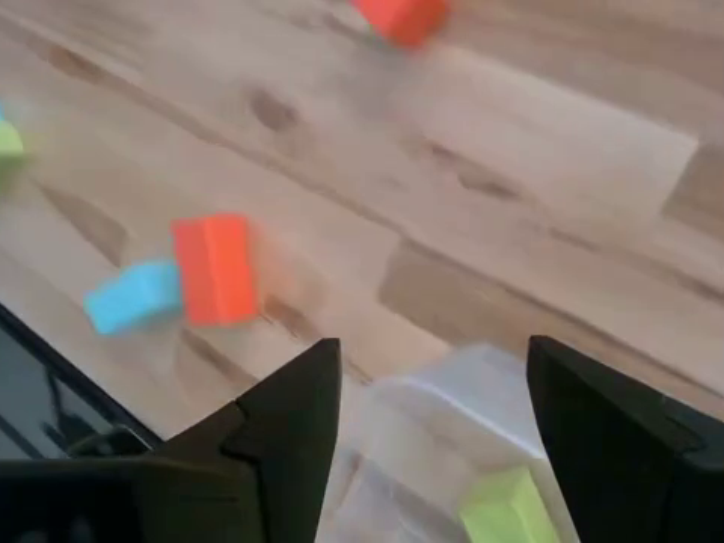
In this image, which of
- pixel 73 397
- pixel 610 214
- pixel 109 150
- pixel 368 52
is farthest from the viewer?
pixel 73 397

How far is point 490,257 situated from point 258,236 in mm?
141

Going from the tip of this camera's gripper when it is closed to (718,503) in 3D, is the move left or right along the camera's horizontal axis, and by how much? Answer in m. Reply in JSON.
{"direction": "right", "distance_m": 0.021}

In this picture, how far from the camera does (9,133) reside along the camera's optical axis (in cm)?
39.3

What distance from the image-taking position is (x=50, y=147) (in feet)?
1.251

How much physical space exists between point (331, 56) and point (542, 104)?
114 millimetres

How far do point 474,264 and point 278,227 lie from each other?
0.119m

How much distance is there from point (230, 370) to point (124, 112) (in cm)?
18.8

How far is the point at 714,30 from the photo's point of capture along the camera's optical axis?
18.0cm

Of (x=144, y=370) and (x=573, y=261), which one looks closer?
(x=573, y=261)

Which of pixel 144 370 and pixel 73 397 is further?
pixel 73 397

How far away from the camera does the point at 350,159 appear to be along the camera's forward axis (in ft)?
0.862

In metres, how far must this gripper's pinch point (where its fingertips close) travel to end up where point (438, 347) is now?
0.148

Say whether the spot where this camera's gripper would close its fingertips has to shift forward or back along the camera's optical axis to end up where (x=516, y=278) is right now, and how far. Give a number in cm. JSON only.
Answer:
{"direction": "forward", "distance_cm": 12.1}

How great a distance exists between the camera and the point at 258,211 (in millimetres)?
297

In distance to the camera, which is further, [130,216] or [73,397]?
[73,397]

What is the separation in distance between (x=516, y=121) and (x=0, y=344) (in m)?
0.476

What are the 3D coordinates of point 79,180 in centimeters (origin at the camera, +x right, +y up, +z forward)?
(-20.7, 6.7, 37.1)

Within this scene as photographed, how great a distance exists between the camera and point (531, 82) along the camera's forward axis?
0.214 meters

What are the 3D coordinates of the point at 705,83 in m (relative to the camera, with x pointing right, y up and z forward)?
(0.136, 0.074, 0.183)

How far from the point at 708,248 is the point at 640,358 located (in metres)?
0.055

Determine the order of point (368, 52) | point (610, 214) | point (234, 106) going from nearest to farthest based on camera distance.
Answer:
point (610, 214) → point (368, 52) → point (234, 106)

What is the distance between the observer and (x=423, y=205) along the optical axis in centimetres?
24.7

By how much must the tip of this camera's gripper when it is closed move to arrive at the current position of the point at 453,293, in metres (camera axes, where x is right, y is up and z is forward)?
(0.029, 0.008, 0.138)

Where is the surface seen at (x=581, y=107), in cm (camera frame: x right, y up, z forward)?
(9.5, 7.1, 20.6)

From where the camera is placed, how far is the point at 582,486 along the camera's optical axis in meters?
0.080

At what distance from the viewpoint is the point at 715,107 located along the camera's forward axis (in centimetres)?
18.3
